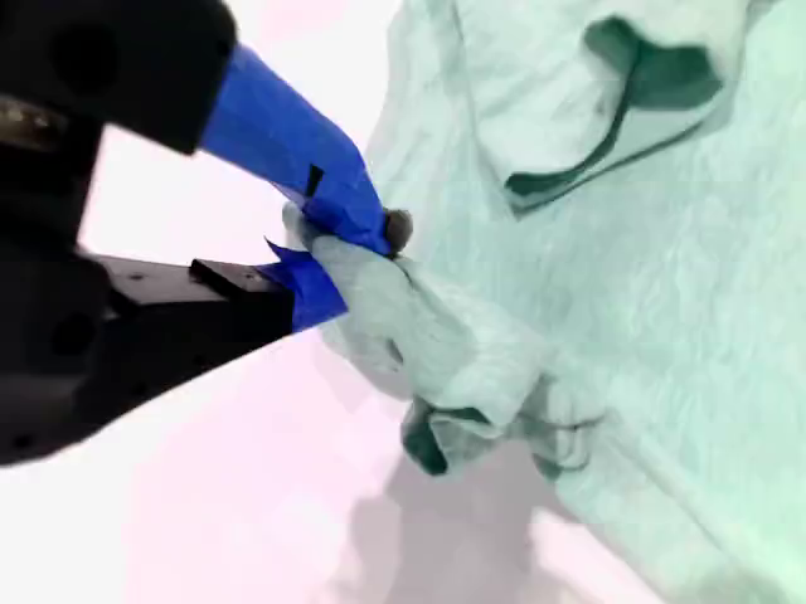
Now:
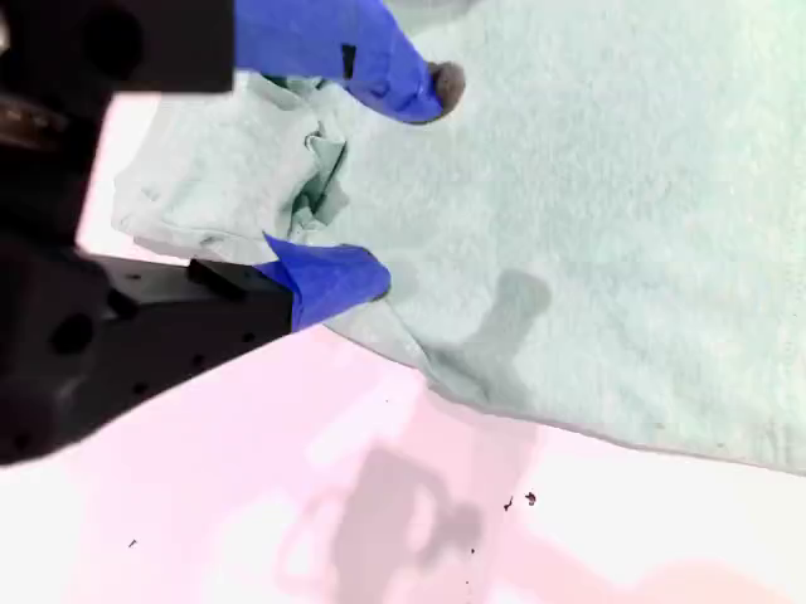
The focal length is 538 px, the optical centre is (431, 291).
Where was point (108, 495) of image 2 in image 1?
out of view
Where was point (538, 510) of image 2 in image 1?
out of view
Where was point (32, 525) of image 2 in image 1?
out of view
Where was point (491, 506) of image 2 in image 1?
out of view
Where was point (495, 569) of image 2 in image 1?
out of view
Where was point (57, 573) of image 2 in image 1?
out of view
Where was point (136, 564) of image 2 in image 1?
out of view
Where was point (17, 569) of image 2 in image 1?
out of view
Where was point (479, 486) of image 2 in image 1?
out of view
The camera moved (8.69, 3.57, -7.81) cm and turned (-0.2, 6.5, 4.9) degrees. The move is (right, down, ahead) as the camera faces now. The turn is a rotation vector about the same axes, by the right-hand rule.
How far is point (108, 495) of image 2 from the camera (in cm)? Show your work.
In image 1: out of view, so can't triangulate
Depth by eye ≈ 24.1 cm
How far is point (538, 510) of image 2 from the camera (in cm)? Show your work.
In image 1: out of view, so can't triangulate
Depth by eye ≈ 14.3 cm
